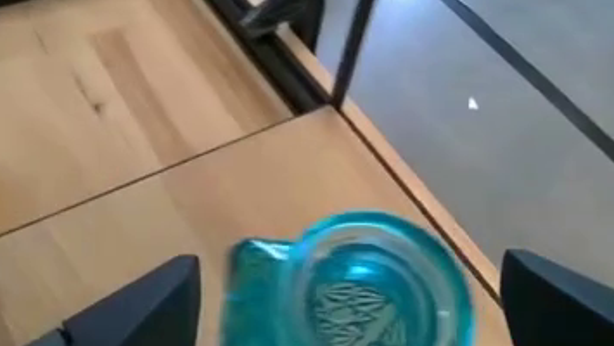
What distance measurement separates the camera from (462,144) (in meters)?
1.572

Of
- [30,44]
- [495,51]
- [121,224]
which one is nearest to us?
[121,224]

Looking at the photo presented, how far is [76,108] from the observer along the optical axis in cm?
35.6

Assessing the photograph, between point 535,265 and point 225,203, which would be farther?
point 225,203

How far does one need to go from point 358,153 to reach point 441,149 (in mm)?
1283

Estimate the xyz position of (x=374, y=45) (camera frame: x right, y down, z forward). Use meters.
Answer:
(0.213, -0.399, 1.775)

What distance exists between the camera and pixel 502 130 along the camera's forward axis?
1629 mm

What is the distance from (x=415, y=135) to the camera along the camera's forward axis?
5.131 feet

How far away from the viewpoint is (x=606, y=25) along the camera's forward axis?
203.5 cm

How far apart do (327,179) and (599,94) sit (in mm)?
1777

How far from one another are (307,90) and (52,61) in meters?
0.172

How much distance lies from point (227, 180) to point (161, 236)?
45mm

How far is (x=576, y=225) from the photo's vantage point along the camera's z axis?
1458mm

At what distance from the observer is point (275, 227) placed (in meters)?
0.276

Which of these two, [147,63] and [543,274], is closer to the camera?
[543,274]

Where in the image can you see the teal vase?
(353, 322)

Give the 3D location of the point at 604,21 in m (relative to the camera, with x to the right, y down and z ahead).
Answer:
(1.083, -0.550, 2.049)

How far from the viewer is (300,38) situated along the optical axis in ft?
1.352
